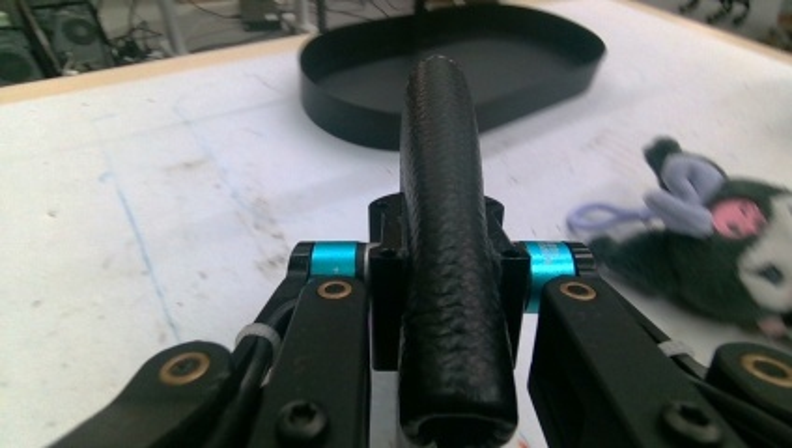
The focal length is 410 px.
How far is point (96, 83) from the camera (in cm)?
32.3
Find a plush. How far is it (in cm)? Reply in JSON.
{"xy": [710, 258], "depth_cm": 18.3}
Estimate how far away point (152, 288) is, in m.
0.192
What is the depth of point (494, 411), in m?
0.065
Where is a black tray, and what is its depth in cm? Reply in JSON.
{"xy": [525, 55], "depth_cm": 42.3}
